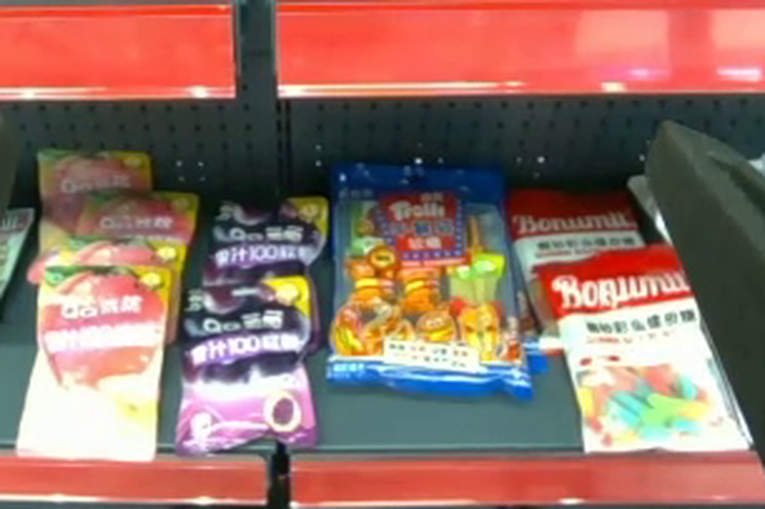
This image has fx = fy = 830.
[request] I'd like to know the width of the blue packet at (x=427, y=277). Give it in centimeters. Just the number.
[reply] 15.2
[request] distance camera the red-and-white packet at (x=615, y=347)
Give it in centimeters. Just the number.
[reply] 65.1
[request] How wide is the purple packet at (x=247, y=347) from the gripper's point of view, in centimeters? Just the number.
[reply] 9.5
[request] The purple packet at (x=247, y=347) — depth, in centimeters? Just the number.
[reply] 67.4
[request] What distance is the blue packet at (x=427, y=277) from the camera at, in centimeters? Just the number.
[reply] 69.7
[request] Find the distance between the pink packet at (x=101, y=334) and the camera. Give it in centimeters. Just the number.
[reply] 66.8
